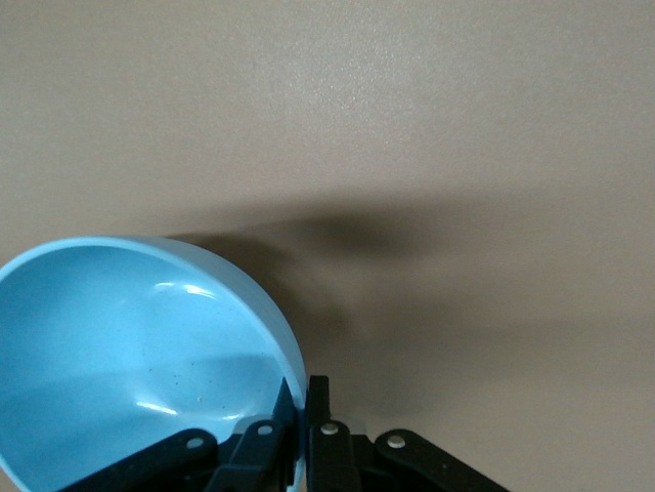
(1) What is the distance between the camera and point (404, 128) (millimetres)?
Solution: Approximately 170mm.
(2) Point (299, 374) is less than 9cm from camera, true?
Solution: no
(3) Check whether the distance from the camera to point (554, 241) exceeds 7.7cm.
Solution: yes
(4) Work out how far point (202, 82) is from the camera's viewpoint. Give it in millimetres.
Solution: Around 169mm.
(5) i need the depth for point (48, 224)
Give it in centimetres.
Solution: Approximately 18.8cm.
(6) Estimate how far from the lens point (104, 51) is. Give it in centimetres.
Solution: The camera is 16.8cm from point (104, 51).
